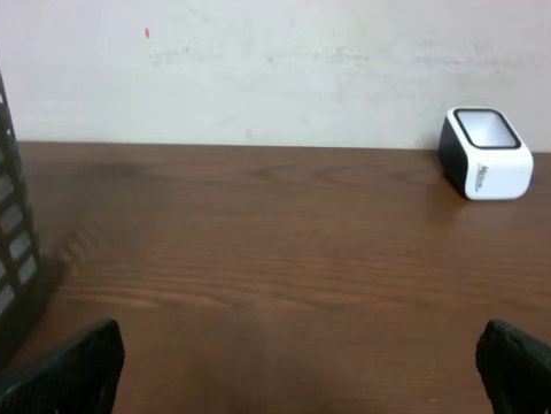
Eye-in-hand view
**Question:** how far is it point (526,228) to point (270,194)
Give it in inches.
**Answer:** about 12.2 inches

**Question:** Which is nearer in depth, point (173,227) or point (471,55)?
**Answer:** point (173,227)

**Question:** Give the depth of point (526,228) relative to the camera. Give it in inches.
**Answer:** about 16.4 inches

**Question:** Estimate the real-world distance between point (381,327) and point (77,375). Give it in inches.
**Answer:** about 10.4 inches

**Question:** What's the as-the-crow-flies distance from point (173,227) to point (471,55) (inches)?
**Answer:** about 18.8 inches

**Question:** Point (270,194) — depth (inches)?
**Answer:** about 18.9 inches

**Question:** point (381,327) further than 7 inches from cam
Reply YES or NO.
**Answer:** YES

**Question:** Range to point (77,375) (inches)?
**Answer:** about 3.2 inches

